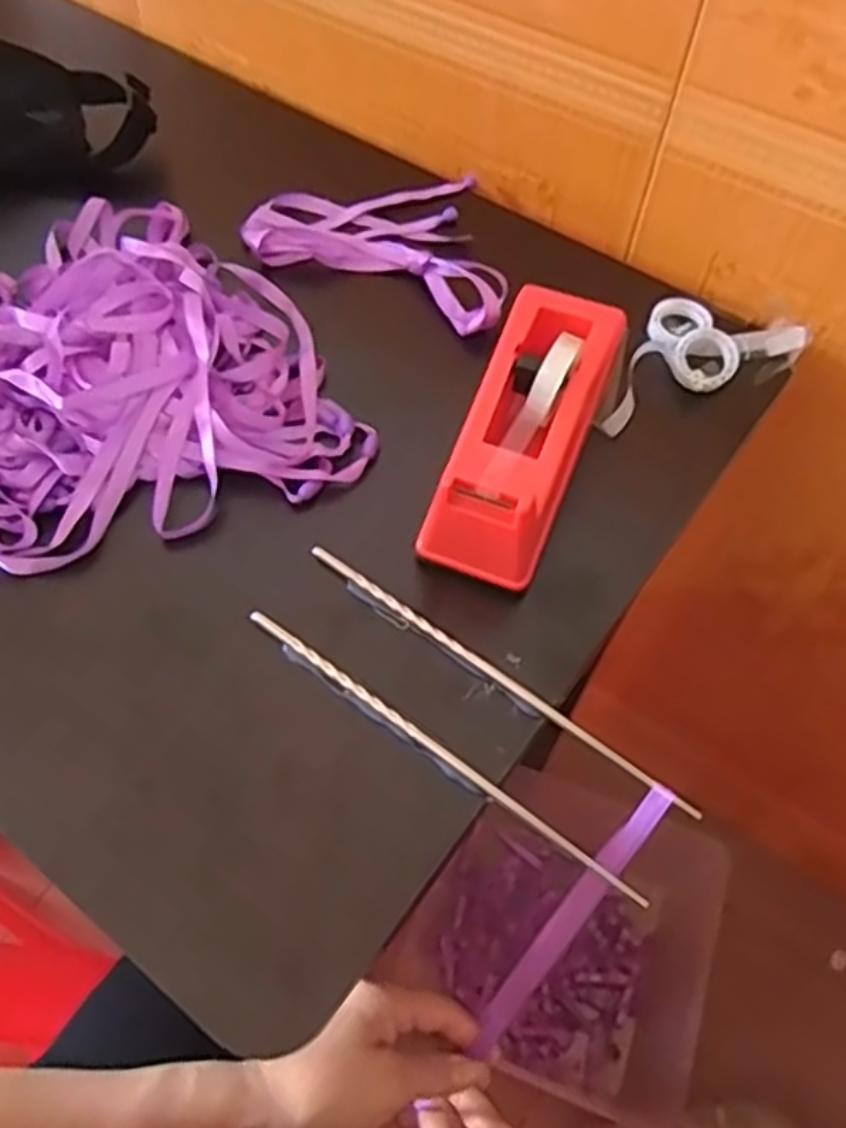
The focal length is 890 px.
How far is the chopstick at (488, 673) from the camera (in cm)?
43.4
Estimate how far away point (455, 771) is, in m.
0.416
